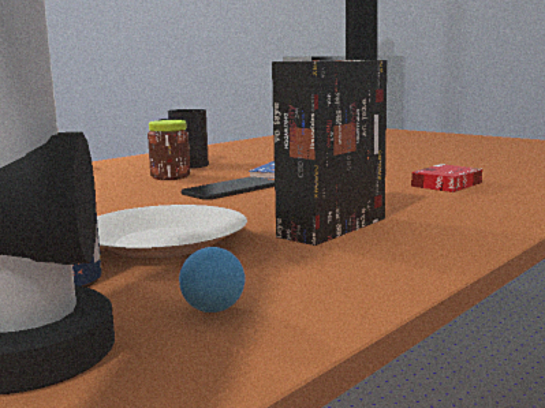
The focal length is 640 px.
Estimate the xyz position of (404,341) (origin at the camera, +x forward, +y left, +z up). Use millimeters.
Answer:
(536, -112, -116)

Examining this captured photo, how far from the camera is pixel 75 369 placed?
1.492ft

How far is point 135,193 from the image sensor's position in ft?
3.54

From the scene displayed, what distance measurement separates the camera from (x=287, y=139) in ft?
2.46

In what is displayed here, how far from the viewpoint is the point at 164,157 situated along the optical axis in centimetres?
116.8

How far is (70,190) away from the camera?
0.43 metres

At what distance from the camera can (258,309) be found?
56.9cm

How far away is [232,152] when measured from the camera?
151.9 cm

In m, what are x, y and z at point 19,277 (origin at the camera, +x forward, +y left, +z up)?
(0.448, 0.171, -0.050)

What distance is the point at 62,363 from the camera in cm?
44.7

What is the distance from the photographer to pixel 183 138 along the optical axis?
1.18 metres

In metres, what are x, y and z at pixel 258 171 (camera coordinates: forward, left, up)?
(1.186, 0.025, 0.061)
